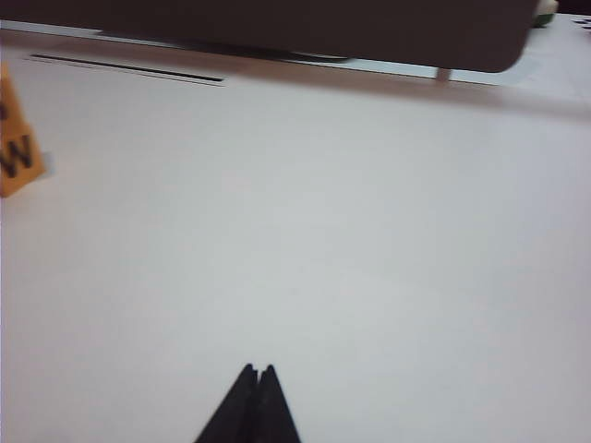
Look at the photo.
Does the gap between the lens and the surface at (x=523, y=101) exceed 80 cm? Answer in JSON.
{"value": false}
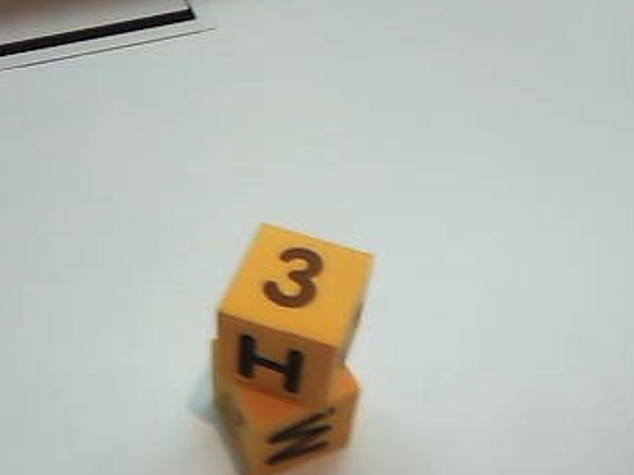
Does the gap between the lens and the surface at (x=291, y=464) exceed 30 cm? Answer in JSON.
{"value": true}
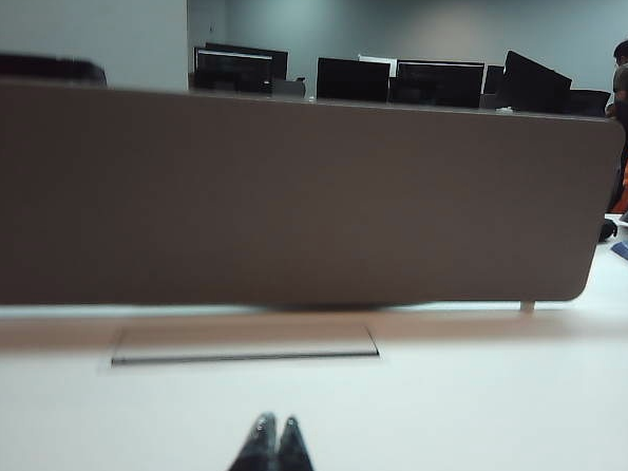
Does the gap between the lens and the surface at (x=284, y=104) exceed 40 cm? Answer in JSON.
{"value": true}
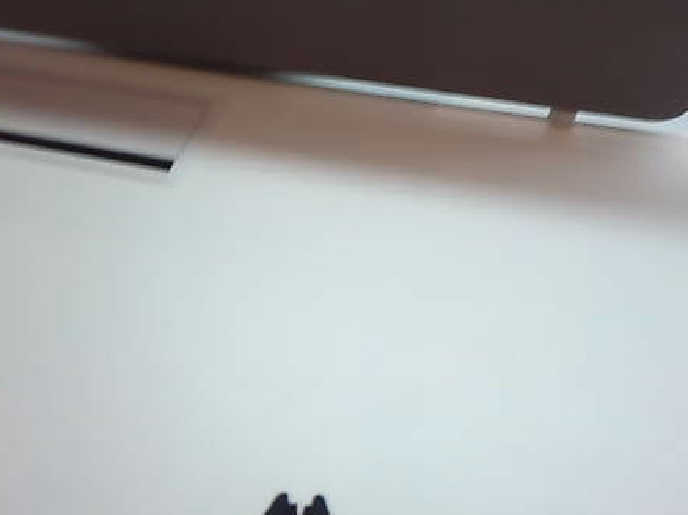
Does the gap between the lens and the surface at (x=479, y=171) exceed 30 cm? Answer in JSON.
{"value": true}
